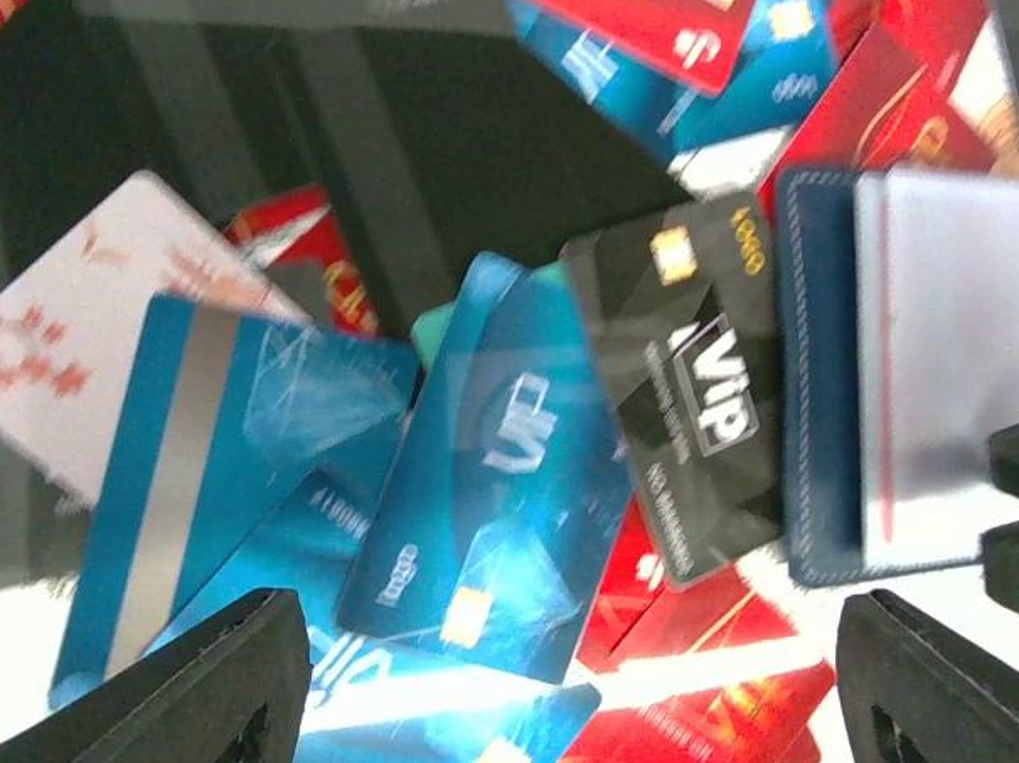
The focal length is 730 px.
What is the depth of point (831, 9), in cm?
19.0
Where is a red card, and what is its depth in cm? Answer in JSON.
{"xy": [671, 9], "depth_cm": 17.6}
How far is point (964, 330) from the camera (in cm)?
18.1
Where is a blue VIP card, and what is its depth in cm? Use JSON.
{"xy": [472, 585], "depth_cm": 15.9}
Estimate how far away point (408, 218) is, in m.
0.16
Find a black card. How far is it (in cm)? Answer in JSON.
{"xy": [671, 273], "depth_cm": 17.3}
